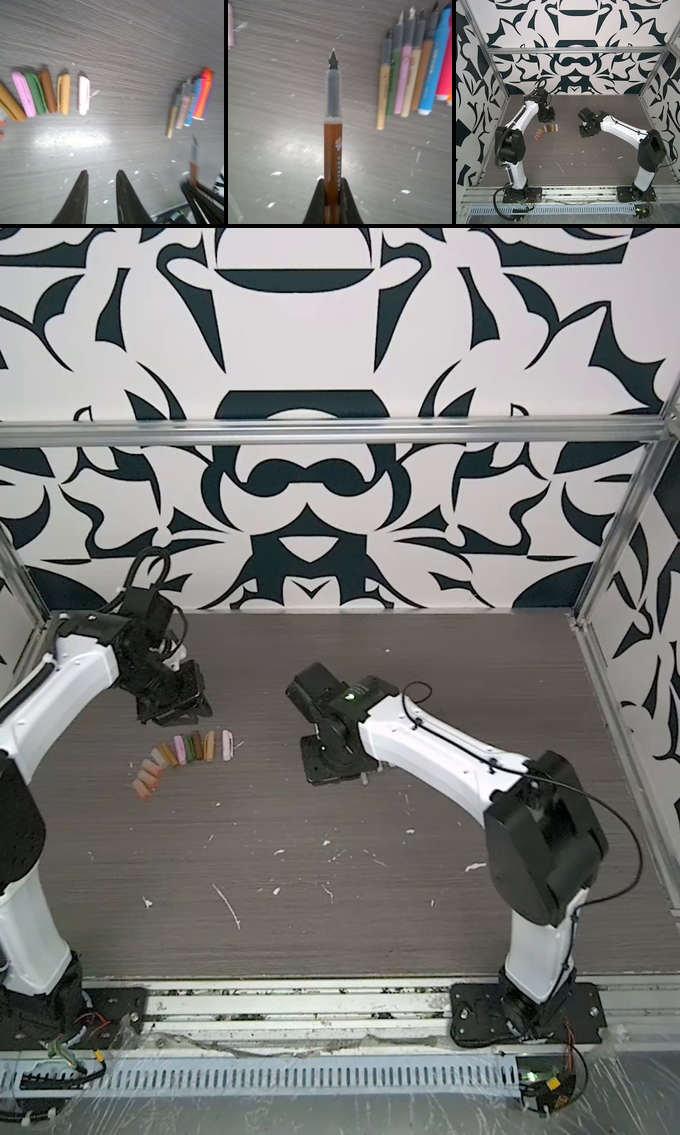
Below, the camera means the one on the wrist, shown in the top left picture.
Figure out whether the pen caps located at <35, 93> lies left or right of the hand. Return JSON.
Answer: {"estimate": "left"}
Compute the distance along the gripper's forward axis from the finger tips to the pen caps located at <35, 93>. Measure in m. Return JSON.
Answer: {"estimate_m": 0.101}
